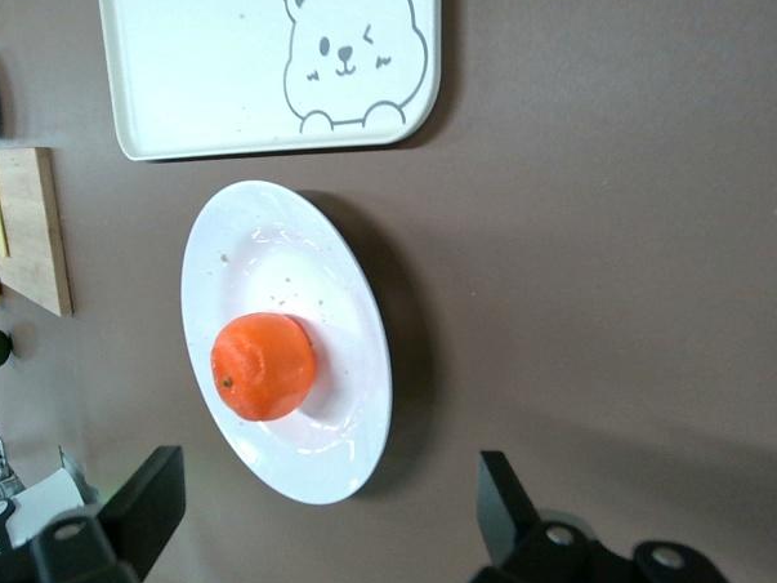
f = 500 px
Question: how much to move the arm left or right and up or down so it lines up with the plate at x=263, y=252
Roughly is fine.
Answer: You'd go 65 millimetres left and 56 millimetres up.

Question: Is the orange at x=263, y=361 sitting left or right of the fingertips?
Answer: left

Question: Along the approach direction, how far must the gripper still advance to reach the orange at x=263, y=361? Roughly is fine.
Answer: Close to 157 millimetres.

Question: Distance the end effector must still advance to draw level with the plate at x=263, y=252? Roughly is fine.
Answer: I'd say 215 millimetres.

